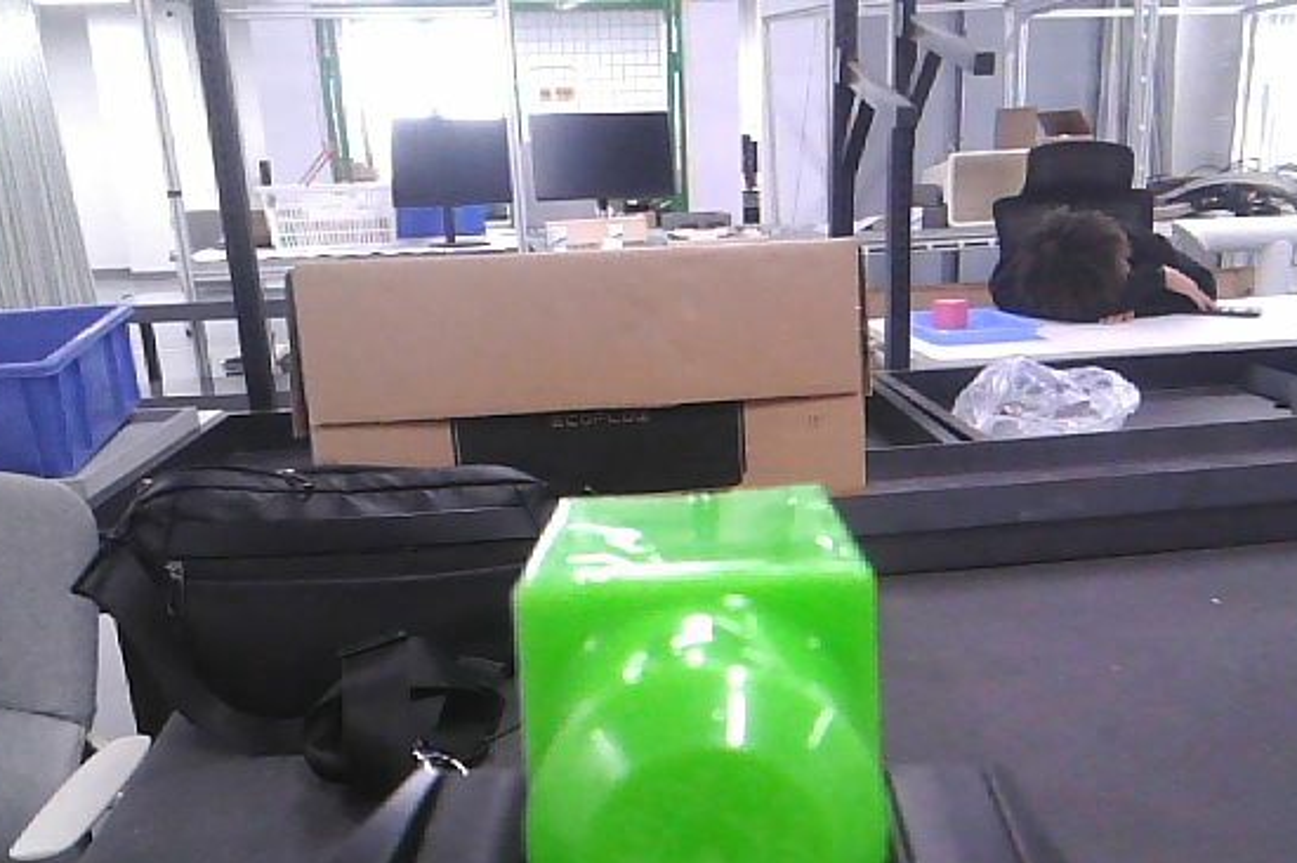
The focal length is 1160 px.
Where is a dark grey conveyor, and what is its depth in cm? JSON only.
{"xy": [1215, 755], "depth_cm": 70.2}
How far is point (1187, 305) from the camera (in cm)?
250.1
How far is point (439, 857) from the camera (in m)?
0.090
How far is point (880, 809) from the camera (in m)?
0.088
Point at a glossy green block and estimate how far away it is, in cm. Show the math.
Pixel: (701, 802)
Opposite edges: (527, 824), (890, 805)
Span in pixels = √((890 − 527)² + (824 − 805)²) = 363 px
True span ≈ 2.7 cm
Distance from the camera = focal length × true span ÷ span in pixels = 1160 × 2.7 ÷ 363 = 8.6 cm
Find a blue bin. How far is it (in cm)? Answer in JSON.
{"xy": [41, 385], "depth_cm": 139.8}
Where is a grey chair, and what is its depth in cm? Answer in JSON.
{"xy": [24, 684], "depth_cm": 112.8}
